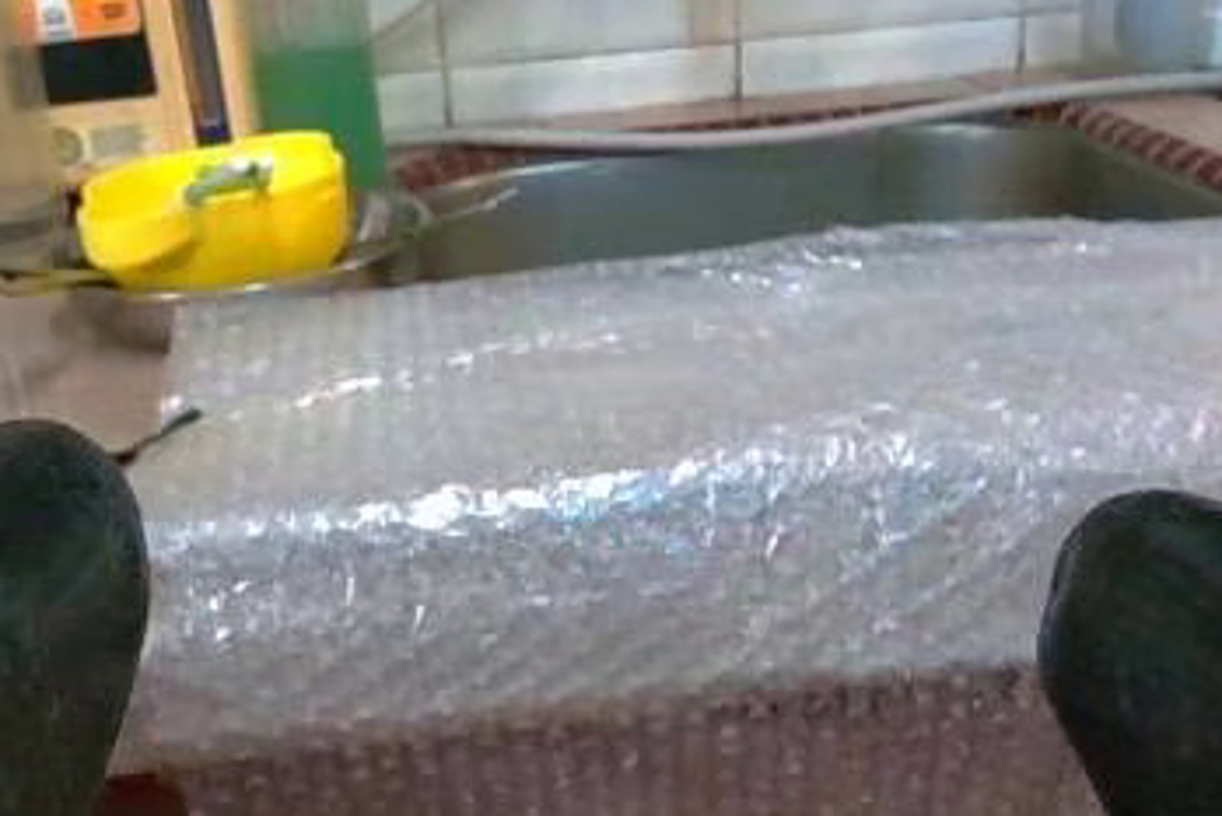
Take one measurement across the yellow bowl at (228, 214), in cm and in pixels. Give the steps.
Real size ≈ 10.5 cm
Endpoints: (85, 241), (347, 193)
Apparent size = sqrt((347 - 85)^2 + (241 - 193)^2) = 266 px
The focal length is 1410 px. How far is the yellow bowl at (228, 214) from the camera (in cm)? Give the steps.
Distance from the camera = focal length * real size / apparent size = 1410 * 10.5 / 266 = 55.7 cm
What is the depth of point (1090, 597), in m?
0.095
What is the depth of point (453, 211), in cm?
83.2
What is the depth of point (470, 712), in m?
0.401
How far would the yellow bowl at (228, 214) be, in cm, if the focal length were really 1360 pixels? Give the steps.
Distance from the camera = focal length * real size / apparent size = 1360 * 10.5 / 266 = 53.7 cm
